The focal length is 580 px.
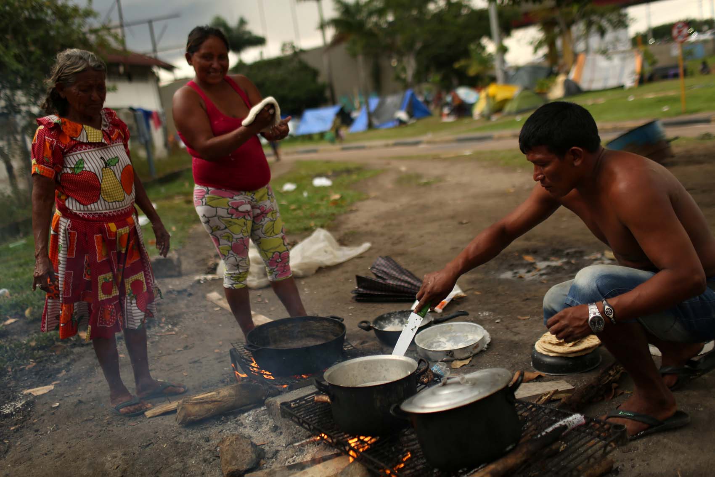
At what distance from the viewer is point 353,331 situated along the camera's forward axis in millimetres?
4422

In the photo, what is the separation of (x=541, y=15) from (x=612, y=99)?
1052 cm

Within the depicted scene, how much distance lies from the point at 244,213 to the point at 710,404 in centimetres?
270

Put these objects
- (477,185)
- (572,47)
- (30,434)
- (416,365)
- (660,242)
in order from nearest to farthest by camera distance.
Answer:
(660,242), (416,365), (30,434), (477,185), (572,47)

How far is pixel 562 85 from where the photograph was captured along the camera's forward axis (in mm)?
22703

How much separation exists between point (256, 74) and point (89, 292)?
38078mm

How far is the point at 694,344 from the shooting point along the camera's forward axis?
273cm

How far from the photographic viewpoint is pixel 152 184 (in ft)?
47.4

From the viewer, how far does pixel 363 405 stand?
7.89 feet

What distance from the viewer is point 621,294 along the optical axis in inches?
91.0

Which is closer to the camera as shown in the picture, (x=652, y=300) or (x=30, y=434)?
(x=652, y=300)

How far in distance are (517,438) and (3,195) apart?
9.64 metres

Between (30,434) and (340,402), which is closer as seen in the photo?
(340,402)

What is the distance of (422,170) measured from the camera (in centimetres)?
1113

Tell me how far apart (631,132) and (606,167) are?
2094 mm

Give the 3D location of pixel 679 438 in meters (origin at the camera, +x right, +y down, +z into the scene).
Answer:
(1.33, 0.83, 2.42)

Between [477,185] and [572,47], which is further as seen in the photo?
[572,47]

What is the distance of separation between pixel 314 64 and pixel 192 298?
37.3 metres

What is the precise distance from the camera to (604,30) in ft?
94.3

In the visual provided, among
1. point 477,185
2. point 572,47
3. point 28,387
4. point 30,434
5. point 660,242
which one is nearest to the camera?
point 660,242

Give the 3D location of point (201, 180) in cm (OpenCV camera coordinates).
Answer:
(-97, -36, 364)

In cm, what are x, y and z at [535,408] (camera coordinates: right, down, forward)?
(76, 72, 249)

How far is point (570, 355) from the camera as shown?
314 cm
